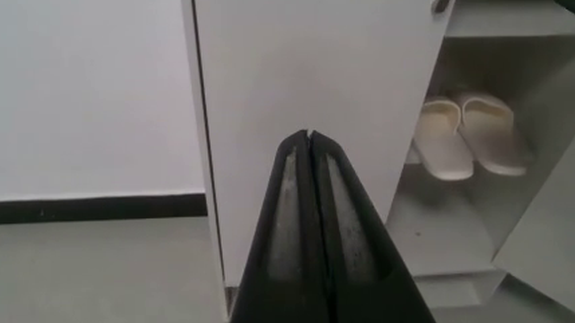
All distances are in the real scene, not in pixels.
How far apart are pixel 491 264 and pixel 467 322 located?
0.163 metres

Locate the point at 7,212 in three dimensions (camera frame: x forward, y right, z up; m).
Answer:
(0.977, -0.637, -0.116)

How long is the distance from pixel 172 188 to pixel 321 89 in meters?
0.602

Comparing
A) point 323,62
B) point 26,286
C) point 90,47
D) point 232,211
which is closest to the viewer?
point 323,62

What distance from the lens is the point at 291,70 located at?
18.43 inches

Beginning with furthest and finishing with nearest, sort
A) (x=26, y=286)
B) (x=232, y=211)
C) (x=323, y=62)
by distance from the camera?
(x=26, y=286)
(x=232, y=211)
(x=323, y=62)

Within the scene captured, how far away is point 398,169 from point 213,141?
0.827ft

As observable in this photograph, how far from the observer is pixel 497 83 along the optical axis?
82.4cm

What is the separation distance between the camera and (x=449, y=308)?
934 millimetres

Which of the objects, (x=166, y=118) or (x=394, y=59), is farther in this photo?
(x=166, y=118)

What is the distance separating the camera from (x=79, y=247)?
0.975 m

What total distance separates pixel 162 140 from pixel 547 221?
710mm

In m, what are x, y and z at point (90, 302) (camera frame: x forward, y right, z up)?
(0.892, -0.407, -0.291)

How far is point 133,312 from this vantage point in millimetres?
881

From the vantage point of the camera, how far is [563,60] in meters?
0.649

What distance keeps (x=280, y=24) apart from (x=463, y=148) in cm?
41.6

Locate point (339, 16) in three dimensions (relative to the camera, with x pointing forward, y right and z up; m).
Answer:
(0.434, 0.051, 0.142)

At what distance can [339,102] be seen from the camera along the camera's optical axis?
50.8 cm

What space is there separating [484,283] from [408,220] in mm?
199

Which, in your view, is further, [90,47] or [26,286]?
[26,286]

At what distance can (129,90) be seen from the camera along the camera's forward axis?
0.808m

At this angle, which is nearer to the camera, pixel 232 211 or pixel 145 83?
pixel 232 211

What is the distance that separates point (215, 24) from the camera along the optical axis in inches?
16.51
